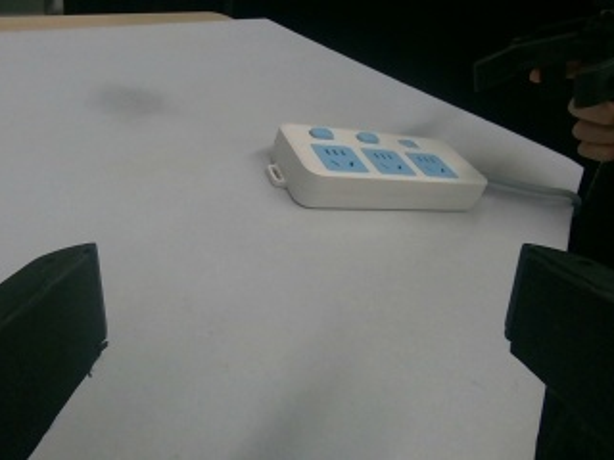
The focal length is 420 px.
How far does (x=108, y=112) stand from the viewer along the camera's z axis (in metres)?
0.307

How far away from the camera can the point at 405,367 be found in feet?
0.694

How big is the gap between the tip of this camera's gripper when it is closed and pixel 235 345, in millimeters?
93

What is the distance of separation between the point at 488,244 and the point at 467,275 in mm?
53

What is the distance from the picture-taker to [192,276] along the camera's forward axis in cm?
21.2

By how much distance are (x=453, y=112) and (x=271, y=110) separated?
27.3cm

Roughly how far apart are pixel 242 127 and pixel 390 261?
0.569 ft

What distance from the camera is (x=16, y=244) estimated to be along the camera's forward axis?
0.191 meters

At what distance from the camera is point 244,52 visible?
0.502 m

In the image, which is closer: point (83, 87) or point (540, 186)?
point (83, 87)

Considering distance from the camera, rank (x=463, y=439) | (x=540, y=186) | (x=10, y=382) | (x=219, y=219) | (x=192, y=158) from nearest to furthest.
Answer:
(x=10, y=382) → (x=463, y=439) → (x=219, y=219) → (x=192, y=158) → (x=540, y=186)

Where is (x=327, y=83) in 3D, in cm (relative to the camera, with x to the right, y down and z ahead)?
(2.3, -17.7, 50.5)

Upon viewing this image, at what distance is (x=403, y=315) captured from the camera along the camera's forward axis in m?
0.240

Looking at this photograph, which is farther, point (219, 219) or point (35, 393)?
point (219, 219)

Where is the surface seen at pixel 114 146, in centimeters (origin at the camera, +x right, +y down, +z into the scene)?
(-13.4, -5.8, 27.6)

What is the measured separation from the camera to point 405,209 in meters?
0.325

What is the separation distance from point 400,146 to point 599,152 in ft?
0.556

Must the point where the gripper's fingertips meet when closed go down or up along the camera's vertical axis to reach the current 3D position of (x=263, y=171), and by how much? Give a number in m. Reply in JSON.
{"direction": "up", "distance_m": 0.051}

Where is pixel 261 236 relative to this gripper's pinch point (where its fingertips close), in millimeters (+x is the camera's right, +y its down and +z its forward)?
(-26, -3, 139)

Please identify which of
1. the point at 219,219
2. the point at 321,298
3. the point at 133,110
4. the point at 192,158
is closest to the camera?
the point at 321,298

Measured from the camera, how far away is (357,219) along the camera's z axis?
0.300 metres

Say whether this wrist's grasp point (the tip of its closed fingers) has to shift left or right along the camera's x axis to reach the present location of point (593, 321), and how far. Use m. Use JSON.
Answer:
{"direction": "right", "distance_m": 0.045}

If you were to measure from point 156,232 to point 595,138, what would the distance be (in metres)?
0.358

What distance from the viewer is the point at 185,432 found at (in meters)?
0.153

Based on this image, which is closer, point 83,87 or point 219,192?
point 219,192

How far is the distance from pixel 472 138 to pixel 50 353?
0.506m

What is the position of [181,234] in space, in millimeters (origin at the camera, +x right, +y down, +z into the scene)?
(-72, 3, 232)
